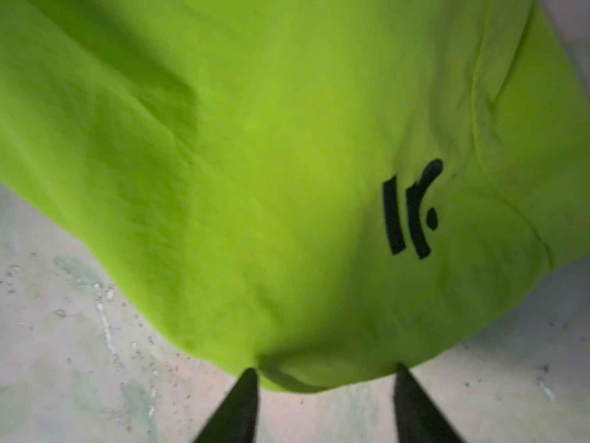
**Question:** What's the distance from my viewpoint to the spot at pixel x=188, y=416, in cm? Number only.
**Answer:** 16.2

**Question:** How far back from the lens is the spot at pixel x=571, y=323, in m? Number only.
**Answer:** 0.101

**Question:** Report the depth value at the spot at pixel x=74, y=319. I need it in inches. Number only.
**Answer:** 7.0

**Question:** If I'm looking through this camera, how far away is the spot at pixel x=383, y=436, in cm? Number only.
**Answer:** 12.9

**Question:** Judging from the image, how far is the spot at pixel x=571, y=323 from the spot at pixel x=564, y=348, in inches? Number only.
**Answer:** 0.4

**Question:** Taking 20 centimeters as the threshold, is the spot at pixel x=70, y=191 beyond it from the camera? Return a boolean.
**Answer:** False

